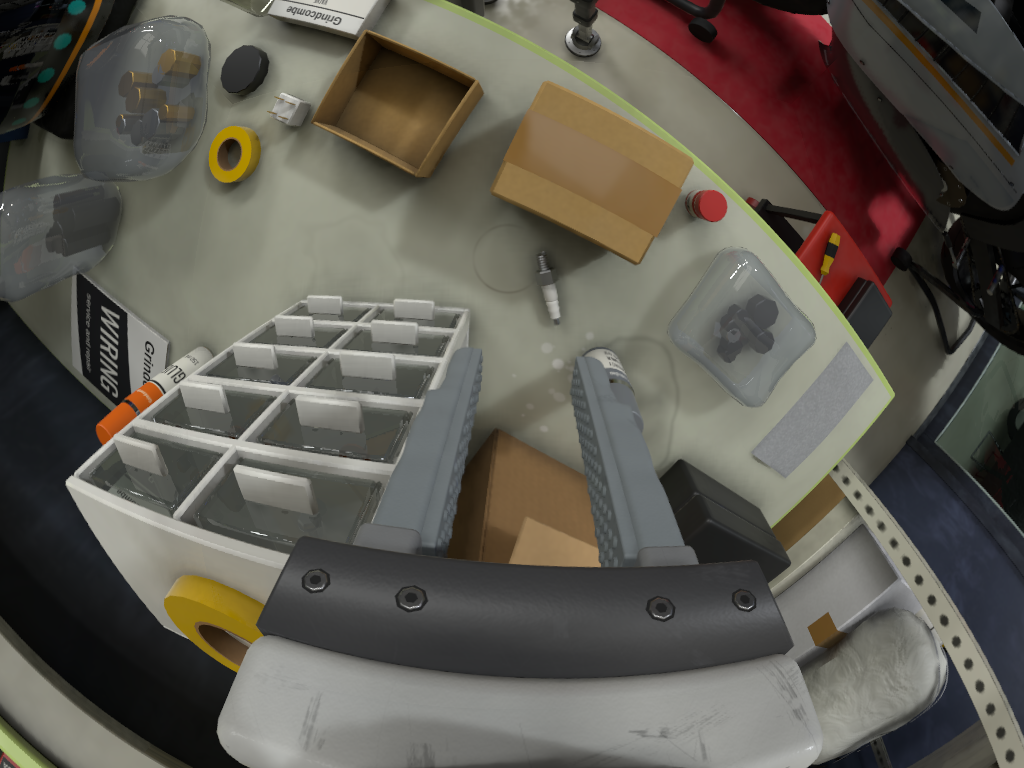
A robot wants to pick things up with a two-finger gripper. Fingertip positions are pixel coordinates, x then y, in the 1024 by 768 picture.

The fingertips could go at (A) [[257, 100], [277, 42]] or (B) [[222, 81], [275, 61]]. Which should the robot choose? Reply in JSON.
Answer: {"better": "B", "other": "slips"}

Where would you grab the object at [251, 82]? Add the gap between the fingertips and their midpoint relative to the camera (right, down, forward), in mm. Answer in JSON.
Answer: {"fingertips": [[233, 103], [262, 39]], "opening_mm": 78, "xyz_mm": [-286, -338, 291]}

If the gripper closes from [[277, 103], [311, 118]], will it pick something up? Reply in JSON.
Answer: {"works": true}

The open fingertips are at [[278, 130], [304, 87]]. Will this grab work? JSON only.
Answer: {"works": true}

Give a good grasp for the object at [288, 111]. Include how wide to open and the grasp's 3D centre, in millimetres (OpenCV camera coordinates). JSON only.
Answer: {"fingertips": [[282, 87], [314, 131]], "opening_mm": 69, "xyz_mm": [-217, -278, 315]}

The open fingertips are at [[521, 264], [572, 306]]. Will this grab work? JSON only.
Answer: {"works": true}

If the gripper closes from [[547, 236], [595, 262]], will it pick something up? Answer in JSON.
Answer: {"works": false, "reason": "misses"}

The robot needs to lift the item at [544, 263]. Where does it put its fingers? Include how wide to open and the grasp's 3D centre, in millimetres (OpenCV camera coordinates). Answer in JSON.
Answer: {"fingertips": [[526, 288], [567, 286]], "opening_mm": 41, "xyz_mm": [35, -96, 402]}

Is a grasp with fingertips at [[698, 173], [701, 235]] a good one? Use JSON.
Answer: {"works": true}

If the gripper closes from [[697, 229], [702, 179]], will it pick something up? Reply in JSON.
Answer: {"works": true}

